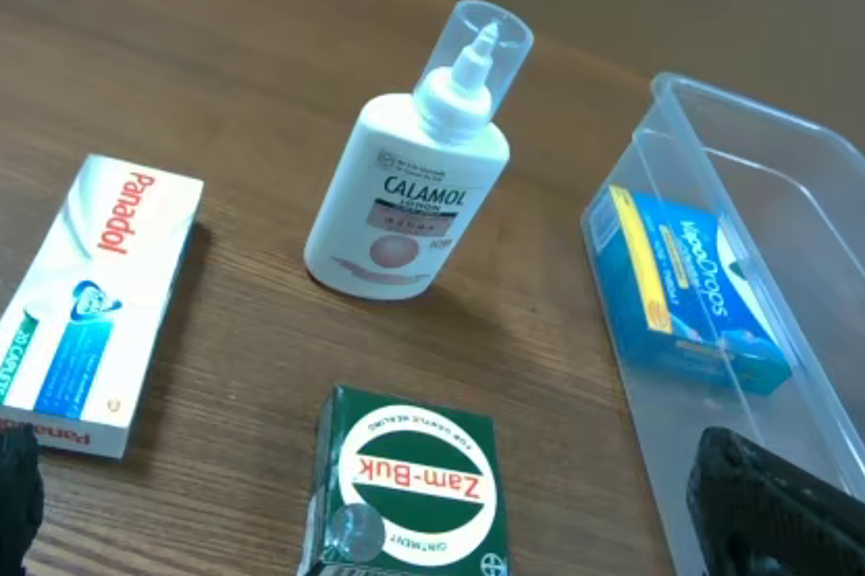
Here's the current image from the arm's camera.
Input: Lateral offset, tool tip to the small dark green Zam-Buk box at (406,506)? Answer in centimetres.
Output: Right 1.3 centimetres
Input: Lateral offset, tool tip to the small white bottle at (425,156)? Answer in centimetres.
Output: Right 2.1 centimetres
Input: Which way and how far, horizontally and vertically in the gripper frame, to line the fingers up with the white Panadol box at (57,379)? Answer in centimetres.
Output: Left 9.9 centimetres and down 6.6 centimetres
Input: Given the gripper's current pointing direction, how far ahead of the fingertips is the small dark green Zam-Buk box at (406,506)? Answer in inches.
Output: 3.4 inches
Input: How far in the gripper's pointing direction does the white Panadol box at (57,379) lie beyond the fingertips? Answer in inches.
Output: 3.9 inches
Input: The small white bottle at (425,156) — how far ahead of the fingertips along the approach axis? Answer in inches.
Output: 6.5 inches
